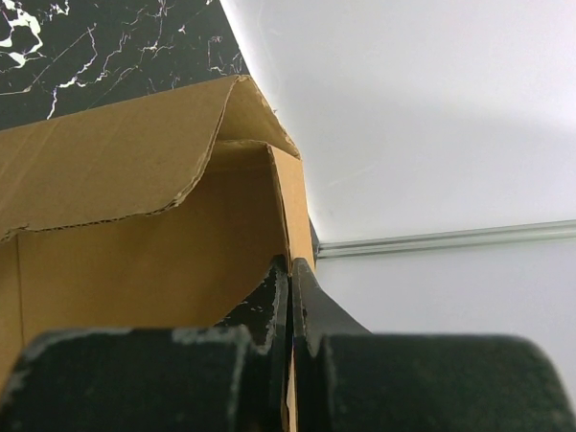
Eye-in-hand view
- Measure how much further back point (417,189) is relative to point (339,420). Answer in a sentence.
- The gap is 0.694 m.
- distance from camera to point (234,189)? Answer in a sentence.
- Its depth is about 0.181 m.
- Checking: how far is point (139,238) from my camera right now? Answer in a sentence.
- It's 0.196 m away.
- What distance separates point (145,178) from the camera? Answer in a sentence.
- Point (145,178) sits about 0.096 m away.
